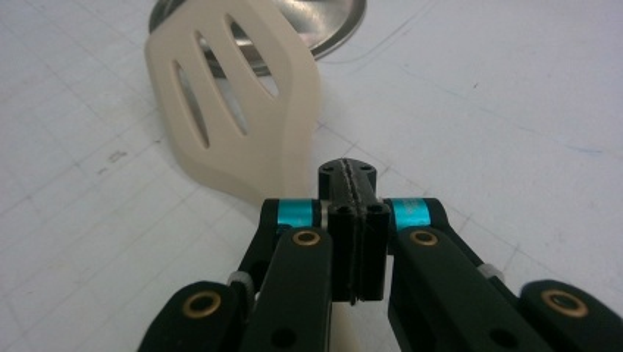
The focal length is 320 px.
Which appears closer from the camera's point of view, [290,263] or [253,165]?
[290,263]

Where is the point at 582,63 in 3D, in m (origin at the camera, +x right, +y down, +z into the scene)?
(0.147, -0.061, 0.172)

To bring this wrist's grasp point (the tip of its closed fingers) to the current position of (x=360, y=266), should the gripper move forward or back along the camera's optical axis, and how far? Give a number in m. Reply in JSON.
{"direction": "back", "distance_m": 0.036}

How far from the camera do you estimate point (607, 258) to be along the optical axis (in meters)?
0.117

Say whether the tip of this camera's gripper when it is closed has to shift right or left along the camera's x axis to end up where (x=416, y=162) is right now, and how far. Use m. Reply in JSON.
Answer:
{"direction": "right", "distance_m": 0.039}

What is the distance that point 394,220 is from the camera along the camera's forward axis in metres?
0.078

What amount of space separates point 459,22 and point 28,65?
0.273 m

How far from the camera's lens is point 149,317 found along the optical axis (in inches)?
4.57

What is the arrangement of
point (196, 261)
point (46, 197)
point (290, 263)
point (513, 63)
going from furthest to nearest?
point (513, 63) → point (46, 197) → point (196, 261) → point (290, 263)

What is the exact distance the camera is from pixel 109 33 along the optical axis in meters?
0.216

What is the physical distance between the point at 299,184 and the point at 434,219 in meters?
0.053

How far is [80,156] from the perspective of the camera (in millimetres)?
159

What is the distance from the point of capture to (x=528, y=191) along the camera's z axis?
5.27 inches

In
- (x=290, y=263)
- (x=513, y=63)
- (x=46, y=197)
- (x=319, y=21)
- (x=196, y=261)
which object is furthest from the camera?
(x=319, y=21)

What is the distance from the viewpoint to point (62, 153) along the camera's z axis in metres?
0.161

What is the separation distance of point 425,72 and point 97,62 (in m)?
0.199

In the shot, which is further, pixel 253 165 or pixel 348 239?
pixel 253 165

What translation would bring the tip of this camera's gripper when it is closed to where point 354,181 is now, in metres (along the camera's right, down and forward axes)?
(0.003, -0.005, -0.027)

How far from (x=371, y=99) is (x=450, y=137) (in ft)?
0.145

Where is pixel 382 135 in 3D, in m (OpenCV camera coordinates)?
(0.034, -0.019, 0.154)

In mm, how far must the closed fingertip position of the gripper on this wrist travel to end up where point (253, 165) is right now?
39

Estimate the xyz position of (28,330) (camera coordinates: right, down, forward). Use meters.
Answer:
(-0.103, 0.057, 0.116)

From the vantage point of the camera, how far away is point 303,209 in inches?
3.16

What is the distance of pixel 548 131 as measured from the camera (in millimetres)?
150

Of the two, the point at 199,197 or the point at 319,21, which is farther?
the point at 319,21

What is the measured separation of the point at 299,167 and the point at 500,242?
0.083 metres

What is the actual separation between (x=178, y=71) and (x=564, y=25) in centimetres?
22.4
